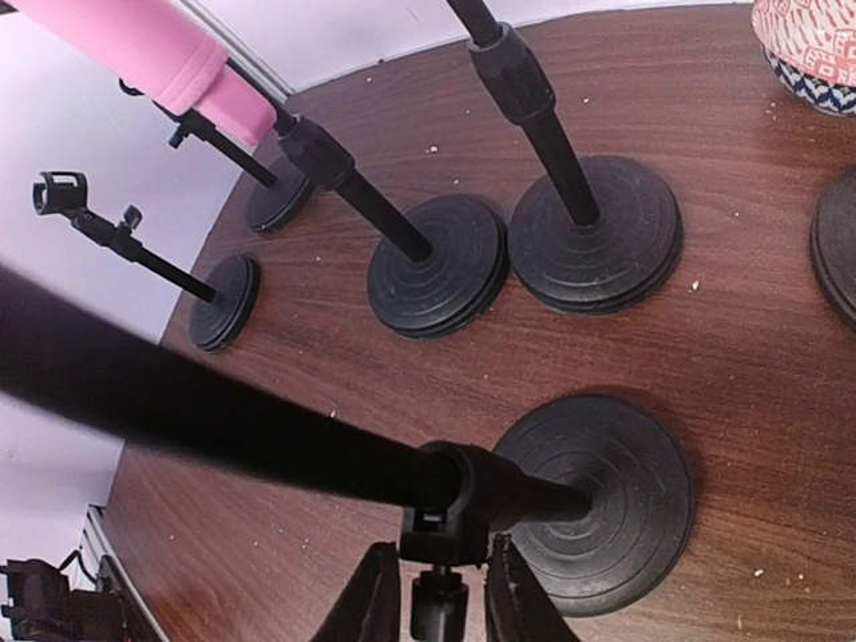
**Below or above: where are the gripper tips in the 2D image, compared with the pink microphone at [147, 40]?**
Below

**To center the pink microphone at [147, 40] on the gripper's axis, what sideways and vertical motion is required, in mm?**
Left: 96 mm; up: 127 mm

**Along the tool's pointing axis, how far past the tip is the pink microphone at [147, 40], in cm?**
7.4 cm

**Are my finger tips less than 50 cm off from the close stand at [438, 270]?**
Yes

